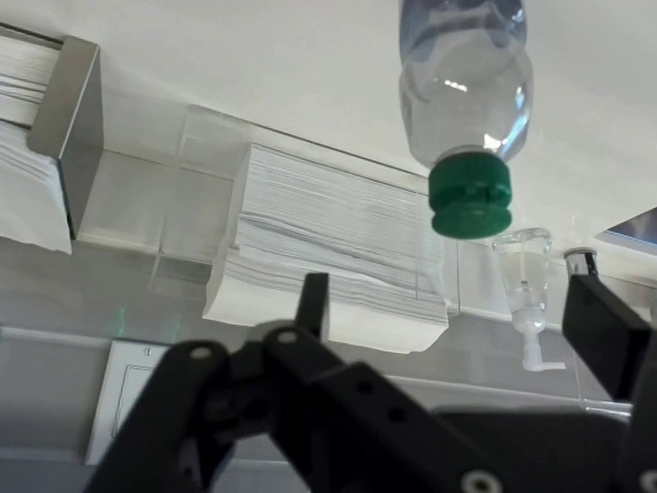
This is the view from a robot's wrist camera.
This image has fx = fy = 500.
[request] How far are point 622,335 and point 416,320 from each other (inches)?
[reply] 15.0 inches
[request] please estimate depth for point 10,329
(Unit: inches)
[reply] 19.8 inches
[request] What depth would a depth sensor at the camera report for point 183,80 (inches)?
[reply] 17.5 inches
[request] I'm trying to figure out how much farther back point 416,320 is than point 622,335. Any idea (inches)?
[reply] 14.8 inches
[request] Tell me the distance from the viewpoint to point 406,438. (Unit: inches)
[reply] 3.1 inches
